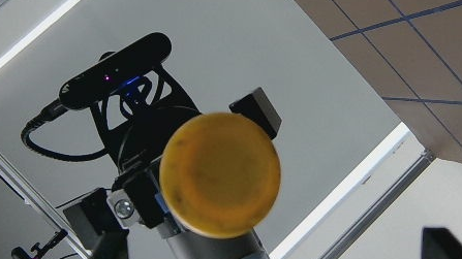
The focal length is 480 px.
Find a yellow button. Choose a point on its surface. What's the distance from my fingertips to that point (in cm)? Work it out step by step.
Where the fingertips would meet: pixel (272, 240), depth ≈ 16.0 cm
Yellow button: pixel (219, 161), depth ≈ 15.2 cm
Forward = object depth - fingertip depth = 15.2 - 16.0 = -0.8 cm
Right of the fingertips ≈ -1.7 cm
Down from the fingertips ≈ -2.8 cm
Straight-line distance = √(forward² + right² + down²) = √((-0.8)² + (-1.7)² + (-2.8)²) = 3.4 cm
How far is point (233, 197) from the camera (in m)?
0.149
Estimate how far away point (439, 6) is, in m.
0.840
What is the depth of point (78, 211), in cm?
24.8
